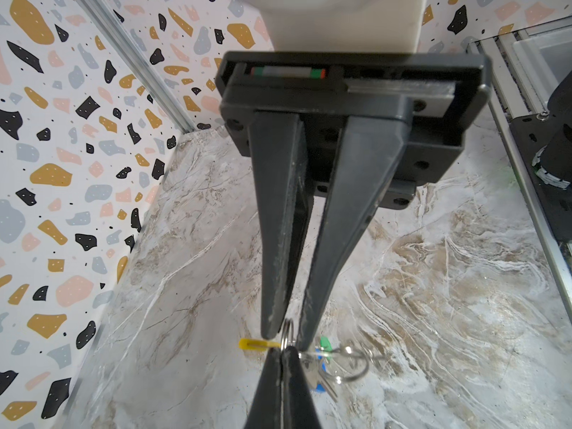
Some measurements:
How far away does the surface at [552, 193] sit from the point where this was shot? (in mm) A rough figure will do. -> 330 millimeters, roughly.
Is the surface at [222, 196] set back farther from the camera than the surface at [504, 221]? (Y/N) -> Y
whats closer to the camera the surface at [543, 285] or the surface at [256, 33] -> That's the surface at [543, 285].
